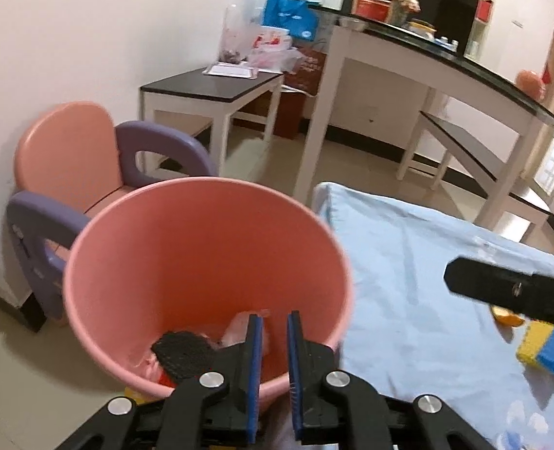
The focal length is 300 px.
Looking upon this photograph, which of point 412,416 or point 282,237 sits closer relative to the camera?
point 412,416

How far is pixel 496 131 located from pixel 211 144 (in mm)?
1921

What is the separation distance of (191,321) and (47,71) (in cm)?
59.1

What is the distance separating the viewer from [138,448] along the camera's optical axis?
56mm

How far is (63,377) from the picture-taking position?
0.507 m

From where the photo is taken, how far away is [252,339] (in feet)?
0.325

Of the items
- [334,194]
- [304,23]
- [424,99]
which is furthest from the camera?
[424,99]

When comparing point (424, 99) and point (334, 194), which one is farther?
point (424, 99)

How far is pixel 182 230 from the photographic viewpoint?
11.96 inches

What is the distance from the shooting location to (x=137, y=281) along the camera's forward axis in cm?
28.1

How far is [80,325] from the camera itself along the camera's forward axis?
0.146 m

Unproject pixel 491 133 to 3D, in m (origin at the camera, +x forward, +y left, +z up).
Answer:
(1.628, -1.491, 0.665)

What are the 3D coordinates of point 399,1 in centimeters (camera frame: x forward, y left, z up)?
(102.4, -56.8, 105.9)

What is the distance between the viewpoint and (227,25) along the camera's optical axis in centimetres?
123.1

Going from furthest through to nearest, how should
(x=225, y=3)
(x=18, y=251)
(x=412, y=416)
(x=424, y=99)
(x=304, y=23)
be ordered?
1. (x=424, y=99)
2. (x=304, y=23)
3. (x=225, y=3)
4. (x=18, y=251)
5. (x=412, y=416)

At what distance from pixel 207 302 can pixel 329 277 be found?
17.6cm

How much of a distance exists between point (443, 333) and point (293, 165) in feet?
4.457

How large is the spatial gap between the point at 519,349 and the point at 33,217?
2.221ft

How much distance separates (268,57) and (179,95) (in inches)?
28.37

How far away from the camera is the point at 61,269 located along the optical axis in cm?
43.3

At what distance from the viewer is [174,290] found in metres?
0.333

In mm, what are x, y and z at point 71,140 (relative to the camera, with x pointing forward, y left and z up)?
(484, 412, 179)

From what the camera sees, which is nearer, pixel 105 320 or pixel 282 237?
pixel 105 320
